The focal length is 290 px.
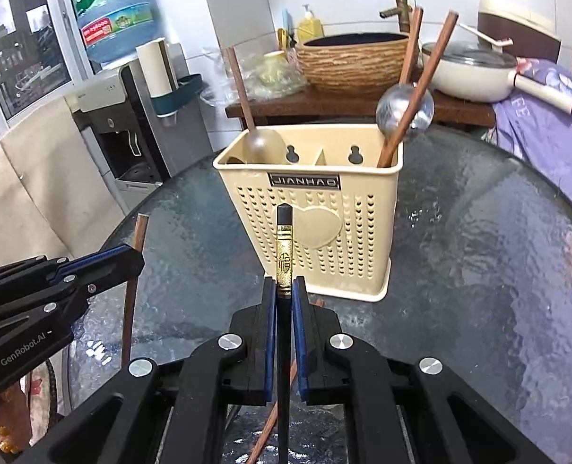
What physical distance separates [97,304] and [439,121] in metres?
0.816

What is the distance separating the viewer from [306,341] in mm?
84

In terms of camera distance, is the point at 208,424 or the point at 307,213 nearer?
the point at 208,424

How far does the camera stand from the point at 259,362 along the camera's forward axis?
0.254 feet

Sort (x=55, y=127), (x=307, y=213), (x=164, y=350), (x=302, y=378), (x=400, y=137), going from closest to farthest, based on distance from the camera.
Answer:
(x=302, y=378) → (x=400, y=137) → (x=307, y=213) → (x=164, y=350) → (x=55, y=127)

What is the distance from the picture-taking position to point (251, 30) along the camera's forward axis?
2.911 feet

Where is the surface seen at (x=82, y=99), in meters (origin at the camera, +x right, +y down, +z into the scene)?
(-0.711, -0.446, 0.749)

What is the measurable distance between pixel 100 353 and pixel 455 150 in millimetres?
633

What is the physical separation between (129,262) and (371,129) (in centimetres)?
20.5

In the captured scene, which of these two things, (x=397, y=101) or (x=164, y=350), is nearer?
(x=397, y=101)

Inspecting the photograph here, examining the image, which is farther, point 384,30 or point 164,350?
point 384,30

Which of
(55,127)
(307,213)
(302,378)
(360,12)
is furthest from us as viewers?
(360,12)

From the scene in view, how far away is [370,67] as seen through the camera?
638 millimetres

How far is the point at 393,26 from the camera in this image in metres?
0.831

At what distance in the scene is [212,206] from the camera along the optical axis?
1.517 feet

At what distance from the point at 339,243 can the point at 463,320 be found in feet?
0.499

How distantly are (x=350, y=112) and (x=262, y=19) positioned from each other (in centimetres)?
62.2

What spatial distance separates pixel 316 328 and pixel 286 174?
13.2cm

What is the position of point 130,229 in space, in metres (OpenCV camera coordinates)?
(-0.271, -0.001, 0.457)

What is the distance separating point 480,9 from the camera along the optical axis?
0.560 meters

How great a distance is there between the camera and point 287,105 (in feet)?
2.537

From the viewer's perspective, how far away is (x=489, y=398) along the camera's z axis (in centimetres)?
17.5

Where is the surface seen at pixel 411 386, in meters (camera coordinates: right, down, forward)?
(0.035, 0.044, 0.068)
